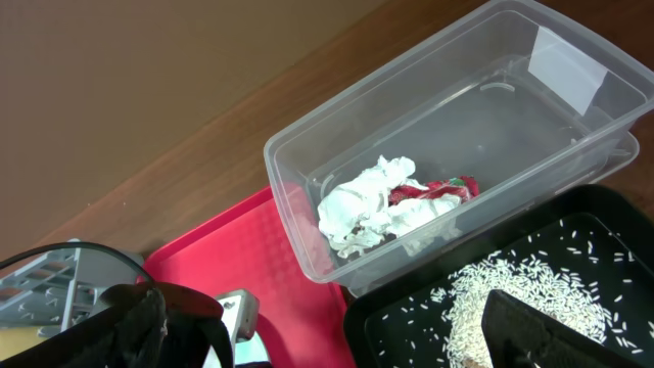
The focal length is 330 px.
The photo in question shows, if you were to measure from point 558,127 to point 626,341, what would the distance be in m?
0.211

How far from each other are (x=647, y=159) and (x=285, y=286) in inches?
15.45

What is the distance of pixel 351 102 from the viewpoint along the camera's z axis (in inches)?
14.76

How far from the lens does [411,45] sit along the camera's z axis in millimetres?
506

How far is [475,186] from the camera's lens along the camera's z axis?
346 mm

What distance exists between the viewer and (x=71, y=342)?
6.3cm

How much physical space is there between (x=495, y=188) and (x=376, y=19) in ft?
1.382

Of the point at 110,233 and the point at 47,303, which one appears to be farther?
the point at 110,233

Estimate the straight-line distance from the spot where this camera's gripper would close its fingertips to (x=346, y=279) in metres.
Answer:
0.222

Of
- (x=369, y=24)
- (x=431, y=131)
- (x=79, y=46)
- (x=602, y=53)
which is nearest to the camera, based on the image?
(x=602, y=53)

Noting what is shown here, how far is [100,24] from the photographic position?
45.2 centimetres

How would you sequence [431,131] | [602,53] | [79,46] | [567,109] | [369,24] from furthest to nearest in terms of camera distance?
1. [369,24]
2. [79,46]
3. [431,131]
4. [567,109]
5. [602,53]

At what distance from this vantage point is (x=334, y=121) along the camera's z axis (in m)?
0.388

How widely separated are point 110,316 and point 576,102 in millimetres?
411

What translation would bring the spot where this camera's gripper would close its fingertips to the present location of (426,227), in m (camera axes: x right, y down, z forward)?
(0.085, 0.001, 0.178)

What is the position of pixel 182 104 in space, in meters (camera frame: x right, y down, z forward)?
(-0.250, -0.139, 0.584)

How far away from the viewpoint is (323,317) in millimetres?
367

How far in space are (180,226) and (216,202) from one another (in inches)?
2.86

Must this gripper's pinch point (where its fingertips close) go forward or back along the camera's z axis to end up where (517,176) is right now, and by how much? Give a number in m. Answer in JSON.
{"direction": "forward", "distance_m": 0.161}

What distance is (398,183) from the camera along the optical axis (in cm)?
37.5

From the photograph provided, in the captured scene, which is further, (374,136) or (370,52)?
(370,52)

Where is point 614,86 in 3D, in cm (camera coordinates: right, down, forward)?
(24.8, -8.3, 28.0)

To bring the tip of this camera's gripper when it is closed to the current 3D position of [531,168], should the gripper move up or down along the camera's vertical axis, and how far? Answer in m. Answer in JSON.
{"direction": "up", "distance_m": 0.047}

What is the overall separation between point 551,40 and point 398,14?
0.287 meters

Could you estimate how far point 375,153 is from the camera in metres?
0.437

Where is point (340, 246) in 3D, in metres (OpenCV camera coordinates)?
(0.019, 0.071, 0.372)

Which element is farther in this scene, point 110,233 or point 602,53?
point 110,233
